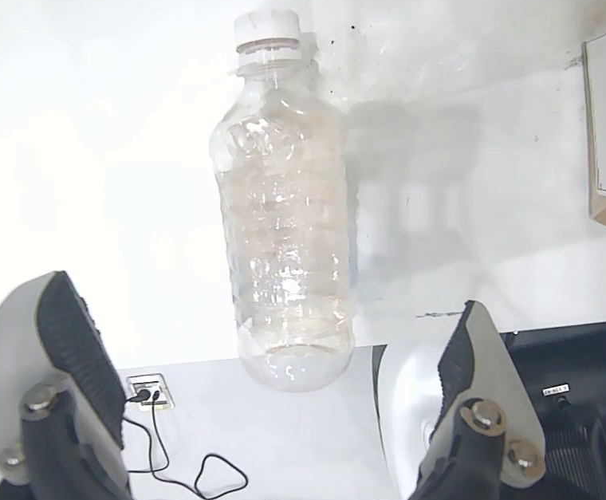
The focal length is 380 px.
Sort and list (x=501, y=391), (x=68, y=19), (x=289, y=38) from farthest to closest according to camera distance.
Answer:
(x=68, y=19), (x=289, y=38), (x=501, y=391)

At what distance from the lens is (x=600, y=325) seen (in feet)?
2.087

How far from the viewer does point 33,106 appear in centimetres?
22.3

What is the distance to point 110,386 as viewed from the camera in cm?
10.3

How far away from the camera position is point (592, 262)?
230 mm

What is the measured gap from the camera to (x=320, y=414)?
3.298 ft

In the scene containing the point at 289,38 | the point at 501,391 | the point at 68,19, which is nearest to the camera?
the point at 501,391

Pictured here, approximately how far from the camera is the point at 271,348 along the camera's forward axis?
0.191 m

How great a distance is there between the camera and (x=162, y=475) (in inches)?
43.84

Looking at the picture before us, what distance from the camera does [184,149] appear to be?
22.7cm

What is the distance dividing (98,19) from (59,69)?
1.49 inches

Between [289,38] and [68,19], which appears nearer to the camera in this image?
[289,38]

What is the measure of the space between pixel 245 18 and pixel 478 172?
14.3 centimetres

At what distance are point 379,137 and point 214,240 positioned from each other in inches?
4.53

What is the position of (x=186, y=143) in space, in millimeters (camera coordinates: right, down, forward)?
(-68, -63, 226)

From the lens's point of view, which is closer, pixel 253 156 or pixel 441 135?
pixel 253 156

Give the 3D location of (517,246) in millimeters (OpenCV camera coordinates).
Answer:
(124, -2, 231)

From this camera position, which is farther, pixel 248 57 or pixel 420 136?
pixel 420 136

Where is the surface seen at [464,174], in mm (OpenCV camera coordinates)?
(89, -41, 221)

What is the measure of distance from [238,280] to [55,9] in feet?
0.609

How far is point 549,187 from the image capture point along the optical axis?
0.722 ft

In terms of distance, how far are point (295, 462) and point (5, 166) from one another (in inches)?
42.66

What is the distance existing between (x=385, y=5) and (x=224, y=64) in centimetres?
8.7
